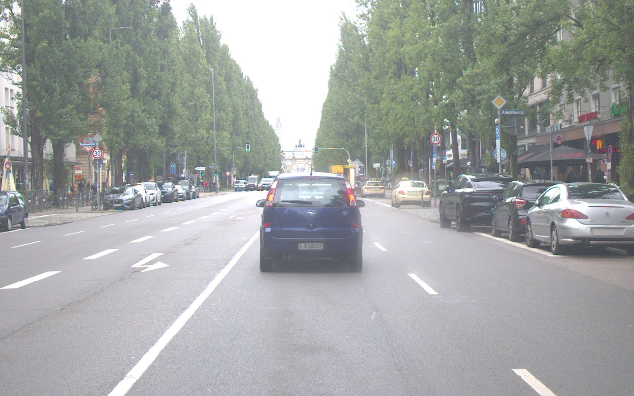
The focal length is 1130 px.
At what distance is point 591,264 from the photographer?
795 inches

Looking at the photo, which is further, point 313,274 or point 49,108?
point 49,108

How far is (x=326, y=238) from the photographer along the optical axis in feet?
57.1

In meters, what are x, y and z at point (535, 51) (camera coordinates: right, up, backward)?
(7.20, 4.62, -36.87)

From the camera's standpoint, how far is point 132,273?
1819cm

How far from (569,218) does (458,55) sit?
37.0 m

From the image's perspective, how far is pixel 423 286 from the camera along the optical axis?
16.0m

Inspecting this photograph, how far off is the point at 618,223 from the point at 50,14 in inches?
1942

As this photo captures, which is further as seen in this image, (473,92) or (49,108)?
(49,108)

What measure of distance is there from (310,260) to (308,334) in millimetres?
7140

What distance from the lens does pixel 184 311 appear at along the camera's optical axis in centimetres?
1297

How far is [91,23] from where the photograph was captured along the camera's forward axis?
71.7 m

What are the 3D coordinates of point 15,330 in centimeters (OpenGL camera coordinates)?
(-301, -137, -1139)

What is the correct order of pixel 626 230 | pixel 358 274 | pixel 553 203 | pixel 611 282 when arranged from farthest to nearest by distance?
pixel 553 203, pixel 626 230, pixel 358 274, pixel 611 282

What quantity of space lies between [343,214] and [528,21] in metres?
20.2

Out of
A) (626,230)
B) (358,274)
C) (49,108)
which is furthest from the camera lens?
(49,108)

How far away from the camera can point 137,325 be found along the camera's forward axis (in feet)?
37.9

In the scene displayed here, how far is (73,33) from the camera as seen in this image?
67.4 meters

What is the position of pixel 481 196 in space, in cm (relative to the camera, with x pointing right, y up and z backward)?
(463, -8, -3150)

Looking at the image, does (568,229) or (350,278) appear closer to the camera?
(350,278)

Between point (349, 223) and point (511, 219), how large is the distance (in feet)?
39.7

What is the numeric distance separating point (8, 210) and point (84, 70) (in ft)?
95.4

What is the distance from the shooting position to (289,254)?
1750 centimetres
